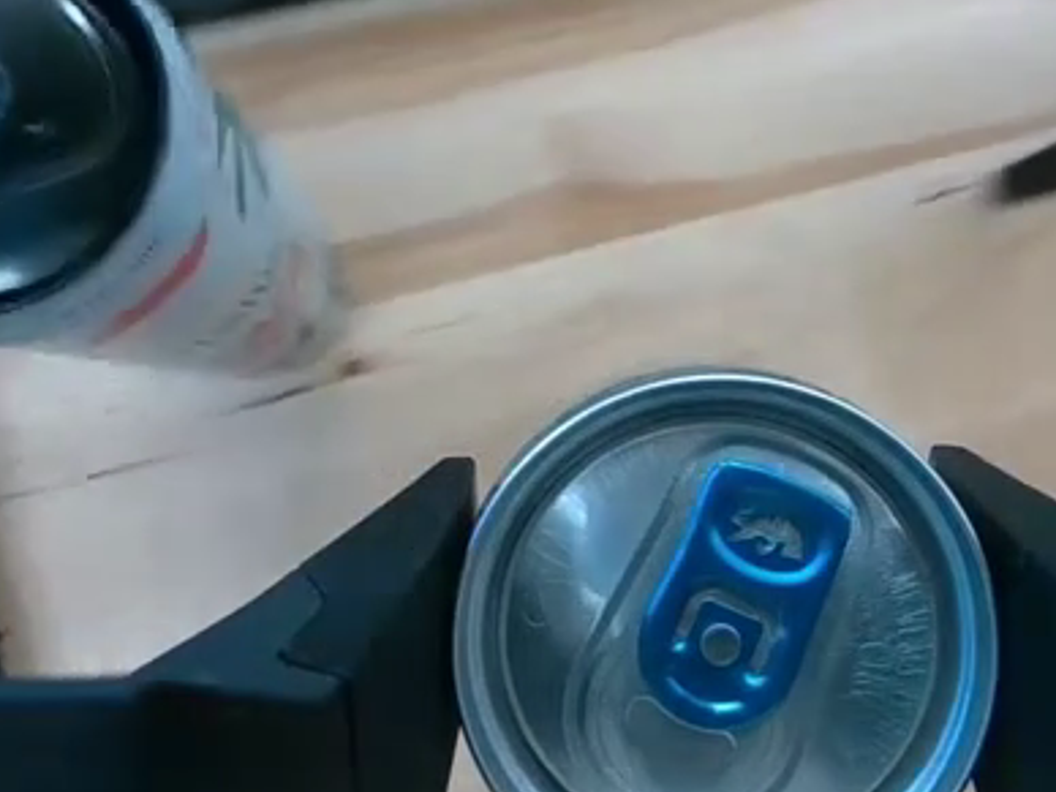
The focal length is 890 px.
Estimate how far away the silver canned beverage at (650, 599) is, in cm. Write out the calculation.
Actual size: about 4.9 cm
Edges: (461, 598), (992, 603)
Size in the image = sqrt((992 - 461)^2 + (603 - 598)^2) = 531 px
Distance = focal length * actual size / size in the image = 890 * 4.9 / 531 = 8.2 cm
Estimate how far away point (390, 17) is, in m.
0.272
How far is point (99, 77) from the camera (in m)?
0.115
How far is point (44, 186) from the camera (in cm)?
11.3
